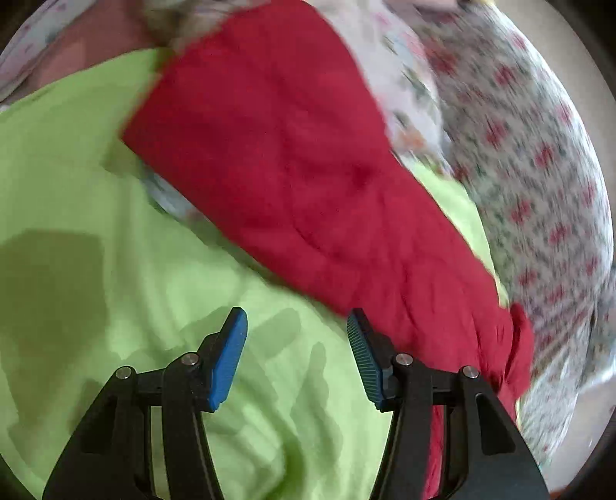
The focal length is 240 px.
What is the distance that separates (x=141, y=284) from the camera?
3.61 inches

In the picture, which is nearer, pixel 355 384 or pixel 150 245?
pixel 150 245

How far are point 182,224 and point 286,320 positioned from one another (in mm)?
79

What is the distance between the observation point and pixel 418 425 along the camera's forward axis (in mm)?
45

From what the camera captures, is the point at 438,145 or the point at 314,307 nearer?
the point at 314,307

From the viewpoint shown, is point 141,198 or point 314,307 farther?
point 314,307

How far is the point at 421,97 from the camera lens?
188 millimetres

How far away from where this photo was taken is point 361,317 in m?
0.107

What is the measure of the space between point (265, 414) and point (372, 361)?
6.4cm

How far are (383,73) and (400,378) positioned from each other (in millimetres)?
218

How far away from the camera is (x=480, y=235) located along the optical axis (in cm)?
32.2

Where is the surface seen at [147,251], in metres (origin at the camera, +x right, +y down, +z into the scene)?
(-0.072, 0.000, 0.098)

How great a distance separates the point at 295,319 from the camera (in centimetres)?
13.6

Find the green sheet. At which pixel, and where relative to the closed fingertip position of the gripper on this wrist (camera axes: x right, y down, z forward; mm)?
(96,231), offset (-95, -44, -48)

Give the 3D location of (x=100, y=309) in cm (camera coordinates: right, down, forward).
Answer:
(-8.8, 2.6, 7.6)

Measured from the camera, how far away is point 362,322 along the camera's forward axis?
10.3 cm

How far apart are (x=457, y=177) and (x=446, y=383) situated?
395mm

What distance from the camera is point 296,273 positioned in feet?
0.431
